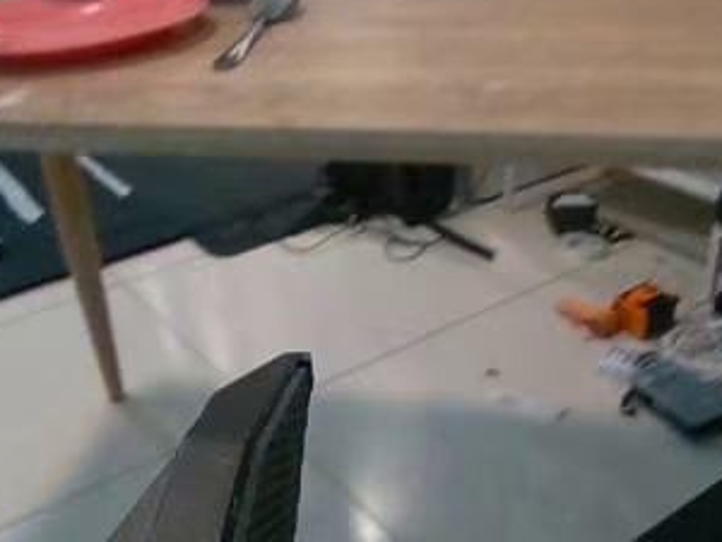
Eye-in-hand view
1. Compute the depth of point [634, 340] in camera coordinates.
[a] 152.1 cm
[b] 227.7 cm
a
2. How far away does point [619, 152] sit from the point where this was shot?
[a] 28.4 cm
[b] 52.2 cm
b
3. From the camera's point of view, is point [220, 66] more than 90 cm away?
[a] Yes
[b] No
b
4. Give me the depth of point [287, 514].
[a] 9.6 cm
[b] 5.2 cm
a
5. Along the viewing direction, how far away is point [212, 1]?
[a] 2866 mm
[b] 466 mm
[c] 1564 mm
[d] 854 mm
d
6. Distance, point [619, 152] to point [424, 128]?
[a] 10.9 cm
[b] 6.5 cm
a
